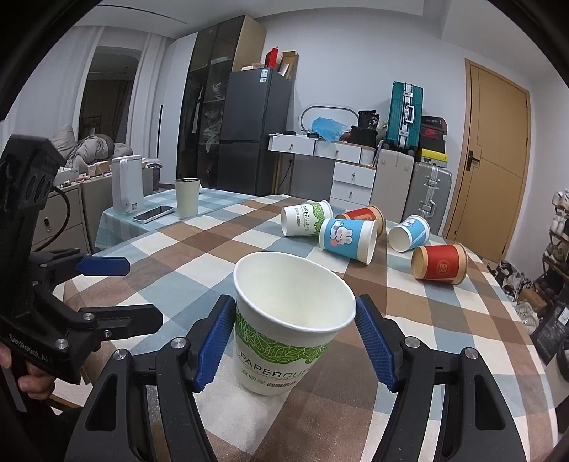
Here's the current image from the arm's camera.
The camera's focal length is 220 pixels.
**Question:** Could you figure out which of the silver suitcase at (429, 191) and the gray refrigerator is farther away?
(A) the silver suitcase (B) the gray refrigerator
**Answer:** B

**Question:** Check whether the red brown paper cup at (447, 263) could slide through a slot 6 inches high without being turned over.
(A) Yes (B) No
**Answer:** A

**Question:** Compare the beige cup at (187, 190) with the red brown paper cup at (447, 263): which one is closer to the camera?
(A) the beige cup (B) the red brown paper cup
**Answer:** B

